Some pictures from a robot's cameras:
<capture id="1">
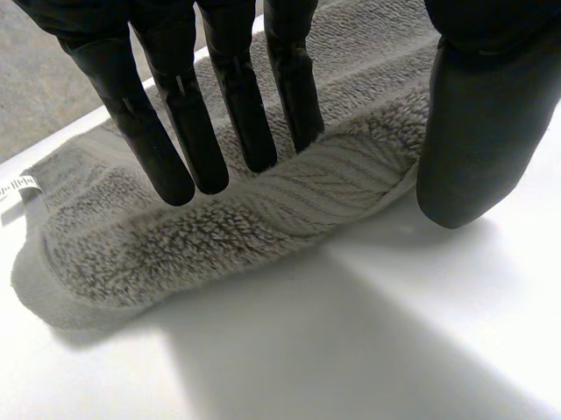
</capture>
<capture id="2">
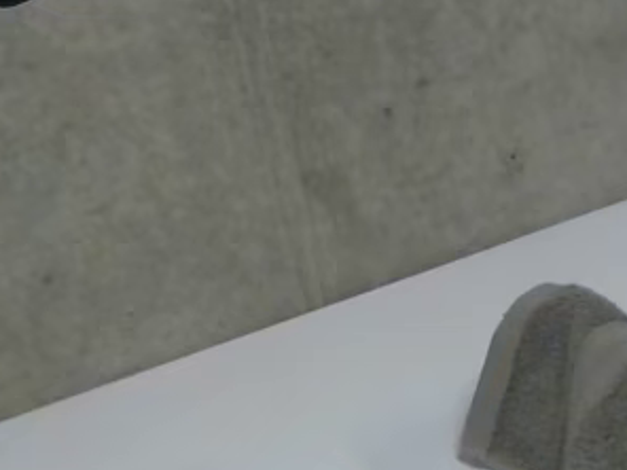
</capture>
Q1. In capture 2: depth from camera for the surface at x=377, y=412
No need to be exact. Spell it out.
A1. Fifty-five centimetres.

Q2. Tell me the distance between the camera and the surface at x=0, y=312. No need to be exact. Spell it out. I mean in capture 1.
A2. Twenty-three centimetres.

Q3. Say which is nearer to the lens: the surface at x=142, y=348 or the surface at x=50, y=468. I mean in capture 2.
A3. The surface at x=50, y=468.

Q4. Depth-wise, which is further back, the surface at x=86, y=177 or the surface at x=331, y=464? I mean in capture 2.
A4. The surface at x=86, y=177.

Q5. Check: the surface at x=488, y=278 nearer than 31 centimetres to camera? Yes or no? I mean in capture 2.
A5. No.

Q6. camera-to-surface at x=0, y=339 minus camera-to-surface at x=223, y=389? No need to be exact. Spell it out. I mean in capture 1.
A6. Six centimetres.

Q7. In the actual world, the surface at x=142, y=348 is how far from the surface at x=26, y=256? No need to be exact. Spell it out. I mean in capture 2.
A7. Twelve centimetres.

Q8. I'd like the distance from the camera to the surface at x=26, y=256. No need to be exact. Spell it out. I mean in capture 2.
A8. Sixty-five centimetres.

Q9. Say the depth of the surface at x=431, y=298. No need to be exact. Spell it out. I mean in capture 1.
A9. Fifteen centimetres.

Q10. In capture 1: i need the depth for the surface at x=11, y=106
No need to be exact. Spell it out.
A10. Fifty-three centimetres.

